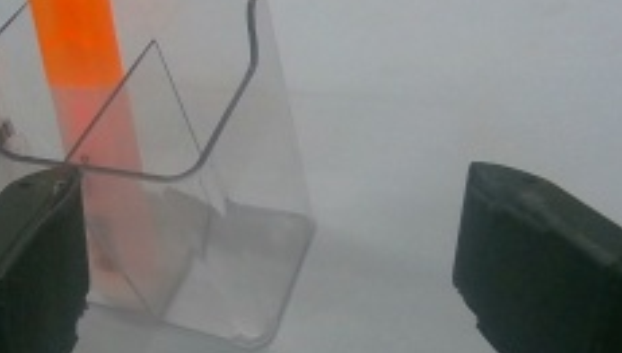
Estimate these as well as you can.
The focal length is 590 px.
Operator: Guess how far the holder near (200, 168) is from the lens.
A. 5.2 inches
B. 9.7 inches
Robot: A
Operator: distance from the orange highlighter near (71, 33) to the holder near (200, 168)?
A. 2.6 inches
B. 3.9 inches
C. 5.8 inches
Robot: A
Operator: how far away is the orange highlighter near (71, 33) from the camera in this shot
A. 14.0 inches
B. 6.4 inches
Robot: B
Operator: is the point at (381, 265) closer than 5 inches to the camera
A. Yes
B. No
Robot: B
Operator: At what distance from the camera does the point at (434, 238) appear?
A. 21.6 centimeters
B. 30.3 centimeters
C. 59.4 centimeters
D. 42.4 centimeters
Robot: A
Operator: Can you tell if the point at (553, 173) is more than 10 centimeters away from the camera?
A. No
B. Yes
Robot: B
